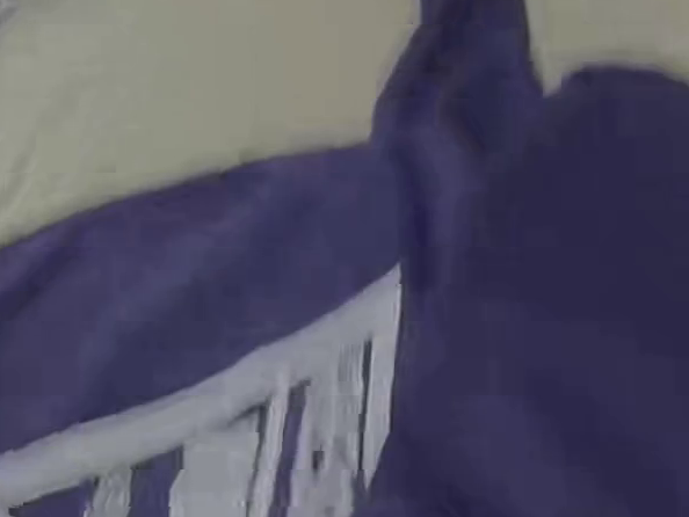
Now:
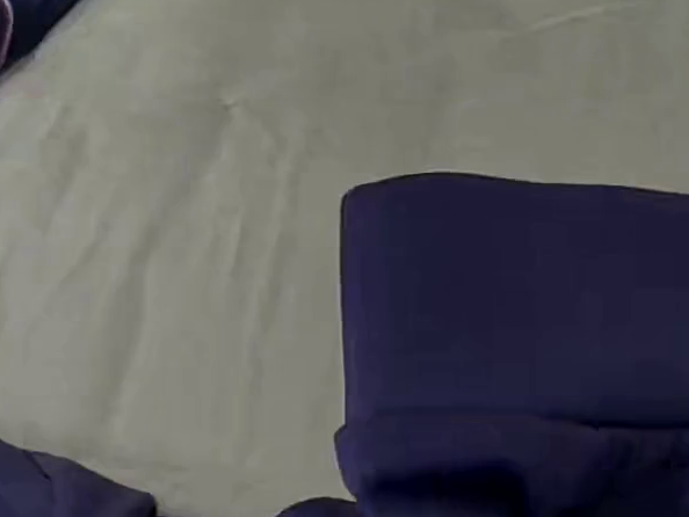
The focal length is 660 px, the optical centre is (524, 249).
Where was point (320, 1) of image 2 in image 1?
out of view
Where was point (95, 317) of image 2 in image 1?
[213, 143]
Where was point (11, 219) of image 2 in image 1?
[115, 106]
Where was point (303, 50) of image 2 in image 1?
[359, 20]
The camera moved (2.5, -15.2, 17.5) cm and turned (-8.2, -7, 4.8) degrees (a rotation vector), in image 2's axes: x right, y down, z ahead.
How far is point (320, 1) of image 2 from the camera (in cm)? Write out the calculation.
In image 1: out of view, so can't triangulate
Depth ≈ 36.6 cm
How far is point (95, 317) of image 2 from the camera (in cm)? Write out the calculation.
In image 1: (213, 143)
Lens distortion: too large to triangulate
Depth ≈ 26.5 cm
